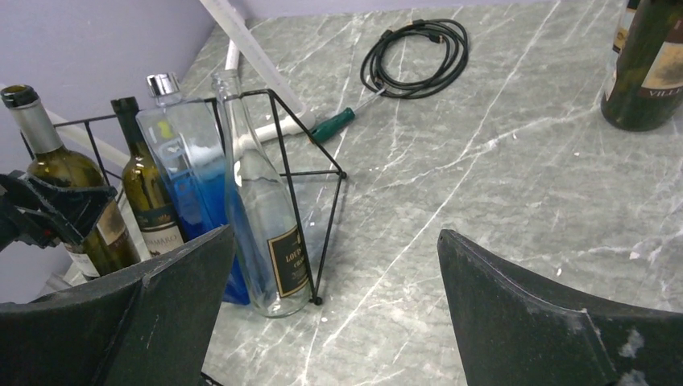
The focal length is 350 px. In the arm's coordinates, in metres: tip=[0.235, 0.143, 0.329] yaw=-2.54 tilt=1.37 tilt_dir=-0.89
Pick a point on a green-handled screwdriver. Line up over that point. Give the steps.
Green-handled screwdriver: pixel (325, 129)
Spot straight below the gripper: (448, 324)
Gap right in the image ≈ -0.154 m
Gap up in the image ≈ 0.311 m
Image right, in the arm's axes = (cos(yaw), sin(yaw)) = (cos(-2.54), sin(-2.54)) = (-0.824, -0.566)
Image up, in the arm's axes = (-sin(yaw), cos(yaw)) = (0.566, -0.824)
Move = gap right · image right + gap up · image up = -0.154 · (-0.824, -0.566) + 0.311 · (0.566, -0.824) = (0.303, -0.169) m
Target = tip + move = (0.235, 0.143) + (0.303, -0.169) = (0.538, -0.026) m
Length of the move = √(0.303² + (-0.169)²) = 0.347 m
Lined up before moving (within 0.02 m)? 0.347 ≥ 0.02, so no
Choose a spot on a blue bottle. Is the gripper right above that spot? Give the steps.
Blue bottle: pixel (179, 124)
Spot straight below the gripper: (448, 324)
Gap right in the image ≈ -0.240 m
Gap up in the image ≈ 0.201 m
Image right, in the arm's axes = (cos(yaw), sin(yaw)) = (cos(-2.54), sin(-2.54)) = (-0.824, -0.566)
Image up, in the arm's axes = (-sin(yaw), cos(yaw)) = (0.566, -0.824)
Move = gap right · image right + gap up · image up = -0.240 · (-0.824, -0.566) + 0.201 · (0.566, -0.824) = (0.312, -0.030) m
Target = tip + move = (0.235, 0.143) + (0.312, -0.030) = (0.547, 0.113) m
Length of the move = √(0.312² + (-0.030)²) = 0.313 m
Lined up (within 0.02 m)? 0.313 ≥ 0.02, so no
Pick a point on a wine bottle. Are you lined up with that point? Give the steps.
Wine bottle: pixel (105, 253)
Spot straight below the gripper: (448, 324)
Gap right in the image ≈ -0.386 m
Gap up in the image ≈ 0.083 m
Image right, in the arm's axes = (cos(yaw), sin(yaw)) = (cos(-2.54), sin(-2.54)) = (-0.824, -0.566)
Image up, in the arm's axes = (-sin(yaw), cos(yaw)) = (0.566, -0.824)
Move = gap right · image right + gap up · image up = -0.386 · (-0.824, -0.566) + 0.083 · (0.566, -0.824) = (0.365, 0.150) m
Target = tip + move = (0.235, 0.143) + (0.365, 0.150) = (0.600, 0.293) m
Length of the move = √(0.365² + 0.150²) = 0.395 m
Lined up (within 0.02 m)? 0.395 ≥ 0.02, so no
